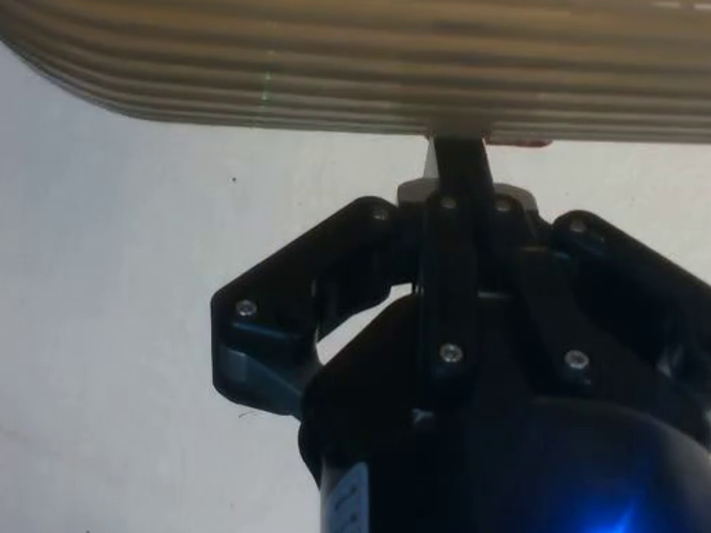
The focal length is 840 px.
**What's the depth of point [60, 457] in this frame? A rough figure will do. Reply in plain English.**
Close to 0.67 meters.

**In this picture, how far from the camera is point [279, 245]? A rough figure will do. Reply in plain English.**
Approximately 0.54 meters.

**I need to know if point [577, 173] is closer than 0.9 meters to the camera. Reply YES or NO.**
YES

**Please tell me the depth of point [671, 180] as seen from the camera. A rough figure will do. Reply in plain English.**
About 0.52 meters from the camera.

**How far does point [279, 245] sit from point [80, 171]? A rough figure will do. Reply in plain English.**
I get 0.13 meters.

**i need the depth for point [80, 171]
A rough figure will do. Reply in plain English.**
Somewhere near 0.50 meters.

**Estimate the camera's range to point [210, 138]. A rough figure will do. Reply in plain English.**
0.49 meters or so.

